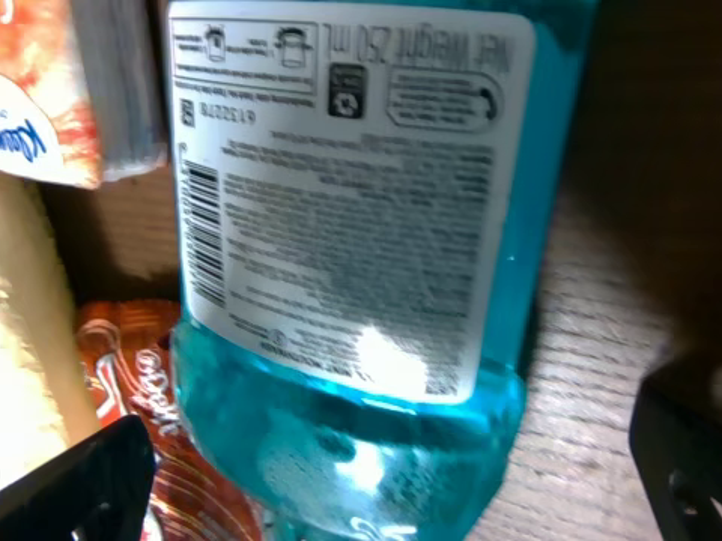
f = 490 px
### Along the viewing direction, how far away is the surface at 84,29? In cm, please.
around 10.4 cm

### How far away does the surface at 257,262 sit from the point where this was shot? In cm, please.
around 8.1 cm

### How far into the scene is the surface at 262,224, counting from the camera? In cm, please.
around 7.9 cm

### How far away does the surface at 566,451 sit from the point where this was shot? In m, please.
around 0.102 m

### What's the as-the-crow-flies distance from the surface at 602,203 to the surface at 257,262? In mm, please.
around 60 mm

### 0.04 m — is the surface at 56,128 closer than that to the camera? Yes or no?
no

